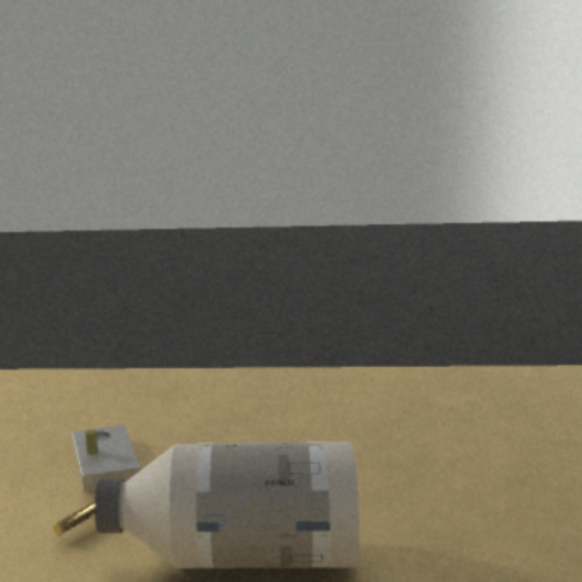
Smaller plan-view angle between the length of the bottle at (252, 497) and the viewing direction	88 deg
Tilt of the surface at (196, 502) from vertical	31 deg
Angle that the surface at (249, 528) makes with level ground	83 deg
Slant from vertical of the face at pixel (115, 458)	90 deg
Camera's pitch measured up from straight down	75 deg
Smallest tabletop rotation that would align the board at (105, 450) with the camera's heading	18 deg
